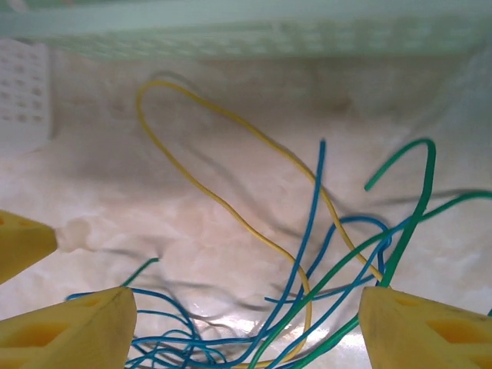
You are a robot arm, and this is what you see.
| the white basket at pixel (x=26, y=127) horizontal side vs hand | left |
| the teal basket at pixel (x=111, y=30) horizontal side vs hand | left |
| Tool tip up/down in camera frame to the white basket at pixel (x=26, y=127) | up |
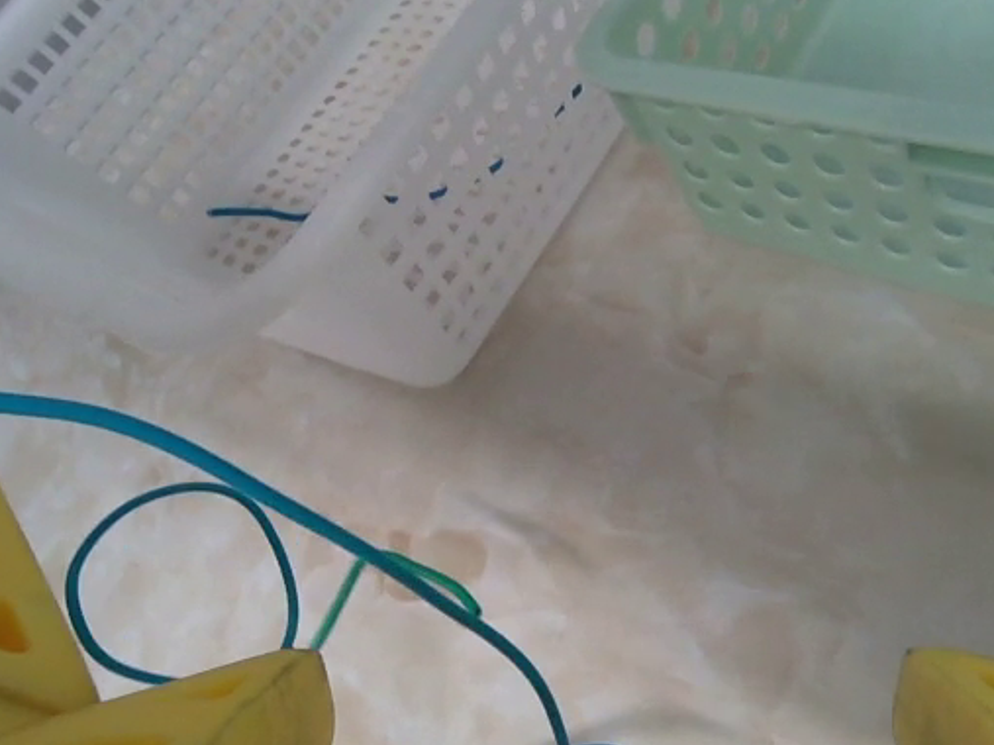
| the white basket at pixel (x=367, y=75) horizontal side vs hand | left |
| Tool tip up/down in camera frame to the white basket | up |
